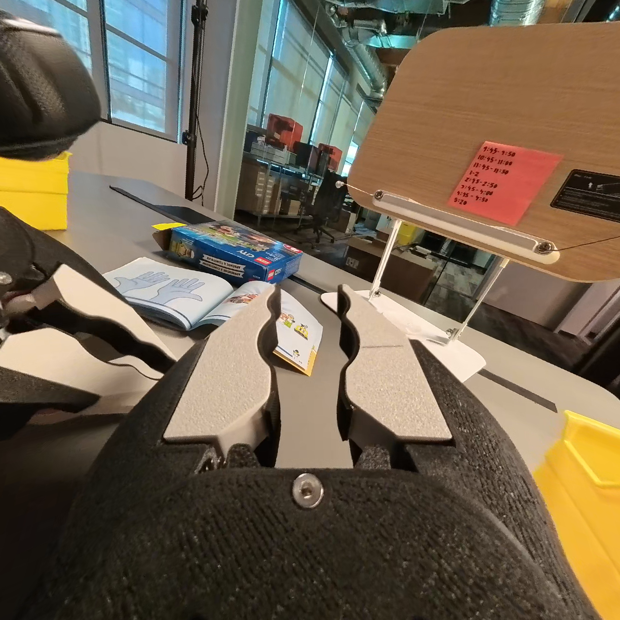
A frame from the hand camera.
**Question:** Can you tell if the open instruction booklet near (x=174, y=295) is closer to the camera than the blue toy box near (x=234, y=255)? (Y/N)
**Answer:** Y

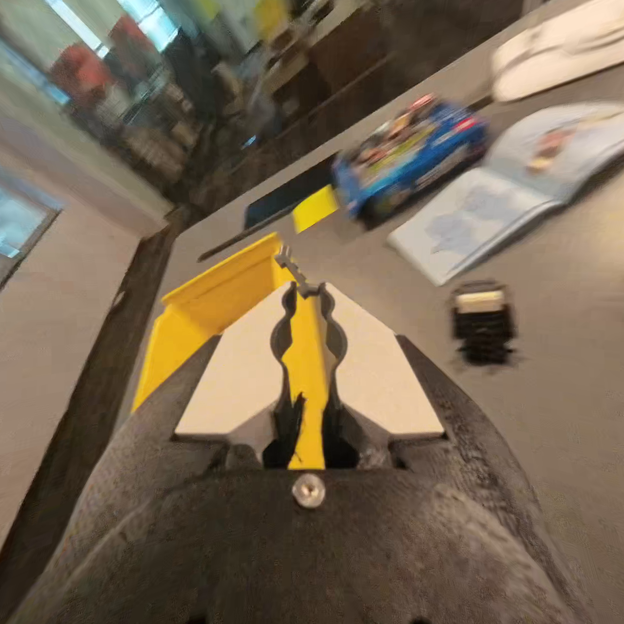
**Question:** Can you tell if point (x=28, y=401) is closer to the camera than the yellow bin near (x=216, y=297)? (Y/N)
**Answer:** N

